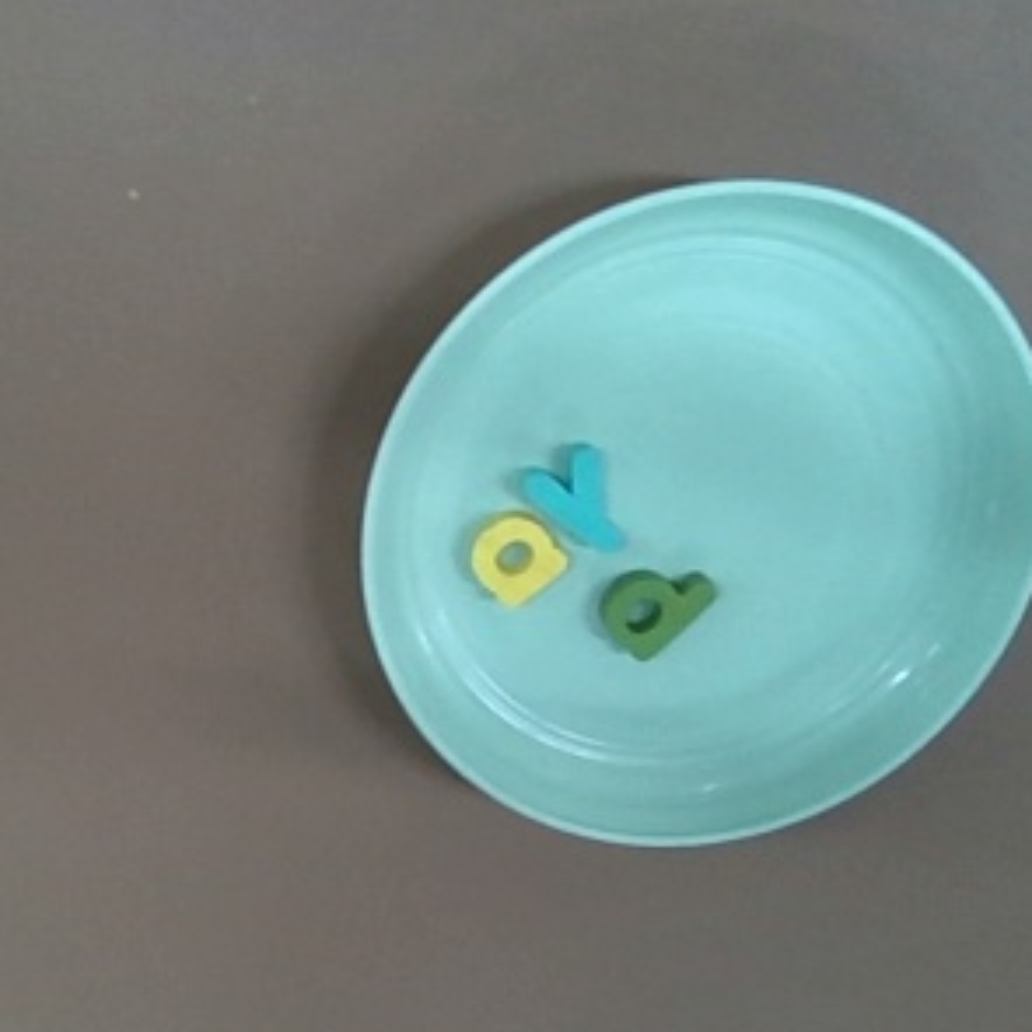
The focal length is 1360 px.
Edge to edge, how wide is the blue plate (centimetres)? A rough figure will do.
20 centimetres.
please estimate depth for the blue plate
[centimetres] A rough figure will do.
39 centimetres.
